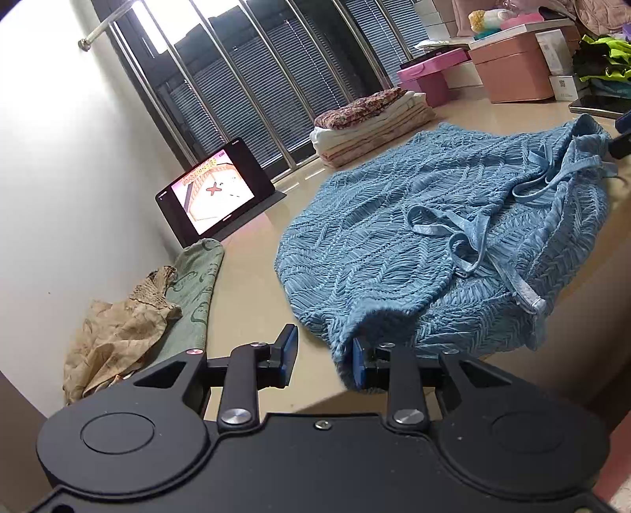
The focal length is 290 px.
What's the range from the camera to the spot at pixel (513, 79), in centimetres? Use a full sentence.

The z-distance from the camera to the spot at pixel (513, 79) is 38.7 centimetres.

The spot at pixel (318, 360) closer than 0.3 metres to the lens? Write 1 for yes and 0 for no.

1

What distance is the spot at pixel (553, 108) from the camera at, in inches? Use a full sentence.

The camera is separated from the spot at pixel (553, 108) by 12.6 inches.

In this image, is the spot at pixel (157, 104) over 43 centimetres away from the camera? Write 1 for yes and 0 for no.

1

